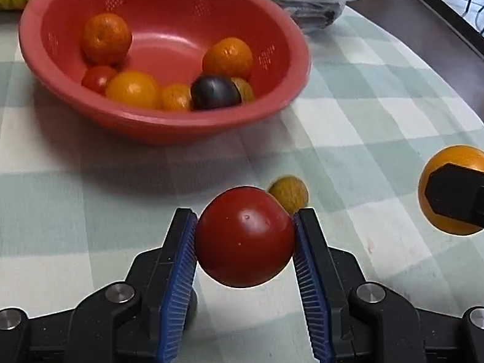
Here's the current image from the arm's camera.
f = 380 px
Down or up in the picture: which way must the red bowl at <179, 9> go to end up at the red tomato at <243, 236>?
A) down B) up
A)
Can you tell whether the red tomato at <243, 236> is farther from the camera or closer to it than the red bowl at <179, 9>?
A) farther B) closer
B)
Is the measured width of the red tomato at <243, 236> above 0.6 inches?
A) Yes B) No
A)
